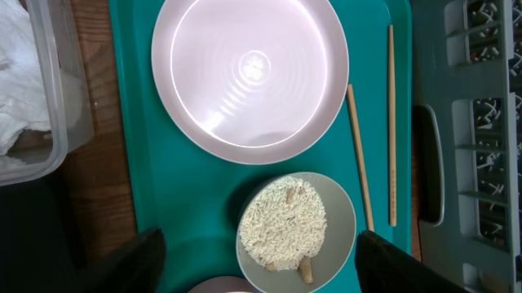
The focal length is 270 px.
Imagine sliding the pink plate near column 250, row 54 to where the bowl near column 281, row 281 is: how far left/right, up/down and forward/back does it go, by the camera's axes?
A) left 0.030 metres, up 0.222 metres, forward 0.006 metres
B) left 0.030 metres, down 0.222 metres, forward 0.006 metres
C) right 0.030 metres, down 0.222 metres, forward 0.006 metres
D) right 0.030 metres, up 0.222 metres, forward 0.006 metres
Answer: C
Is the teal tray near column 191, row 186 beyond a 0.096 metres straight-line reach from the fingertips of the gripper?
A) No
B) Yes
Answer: B
